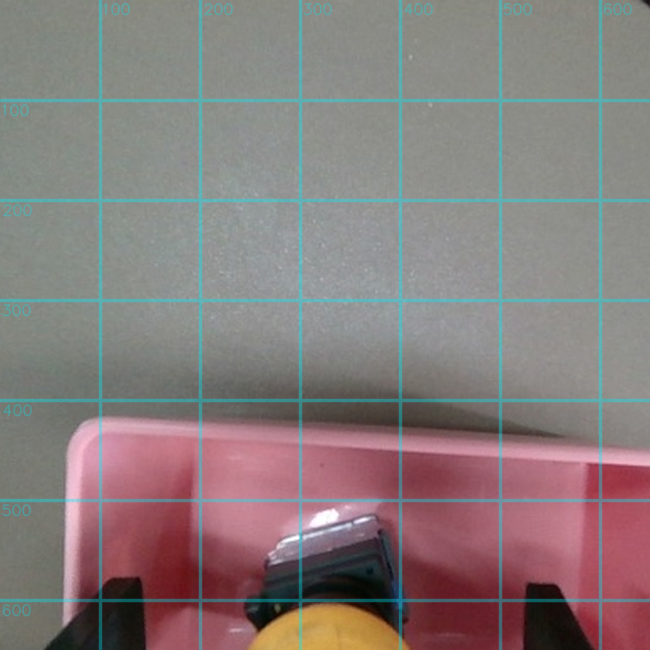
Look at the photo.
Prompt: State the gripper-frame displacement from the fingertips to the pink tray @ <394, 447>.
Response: 1.3 cm right, 4.3 cm up, 1.6 cm back

